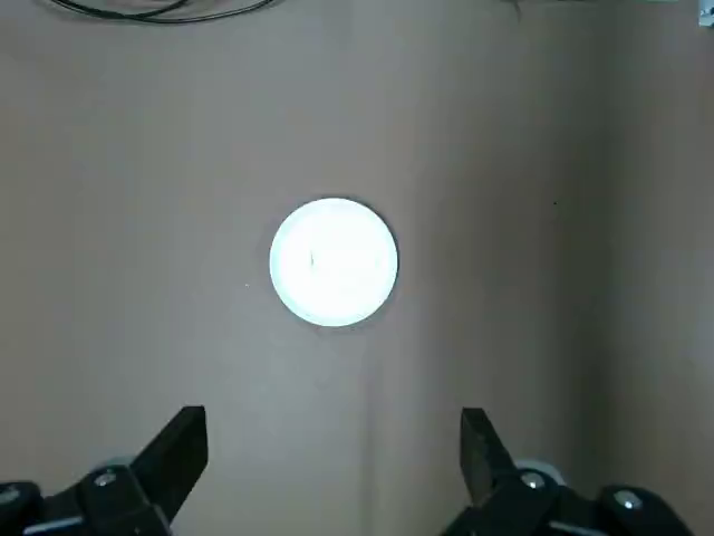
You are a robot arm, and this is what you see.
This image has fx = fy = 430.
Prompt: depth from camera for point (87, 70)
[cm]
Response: 64 cm

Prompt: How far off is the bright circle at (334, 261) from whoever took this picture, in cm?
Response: 64 cm

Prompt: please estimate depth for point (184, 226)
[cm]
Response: 64 cm

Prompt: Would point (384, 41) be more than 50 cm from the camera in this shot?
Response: Yes

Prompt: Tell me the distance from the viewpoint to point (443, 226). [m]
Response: 0.64 m

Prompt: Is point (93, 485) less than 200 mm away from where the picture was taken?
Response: Yes

